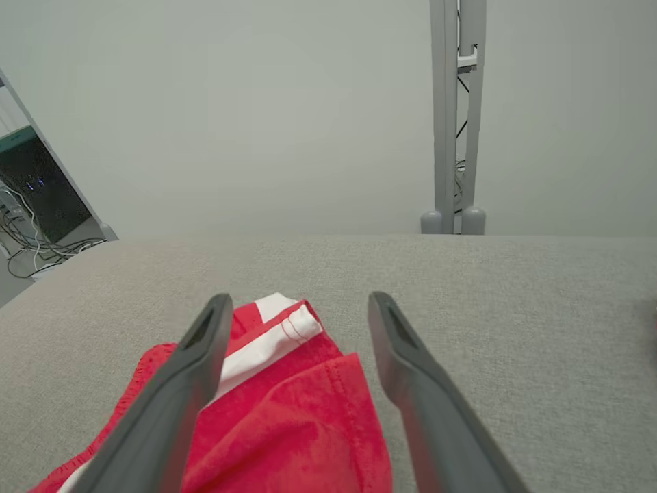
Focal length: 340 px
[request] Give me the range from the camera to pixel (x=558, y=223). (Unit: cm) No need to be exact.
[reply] 63
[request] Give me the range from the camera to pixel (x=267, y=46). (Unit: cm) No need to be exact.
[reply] 59
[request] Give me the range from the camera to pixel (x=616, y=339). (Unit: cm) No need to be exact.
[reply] 24
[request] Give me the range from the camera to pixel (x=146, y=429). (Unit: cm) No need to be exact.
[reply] 6
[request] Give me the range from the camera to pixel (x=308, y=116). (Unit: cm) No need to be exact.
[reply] 64
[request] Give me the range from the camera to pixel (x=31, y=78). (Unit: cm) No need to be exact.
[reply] 75
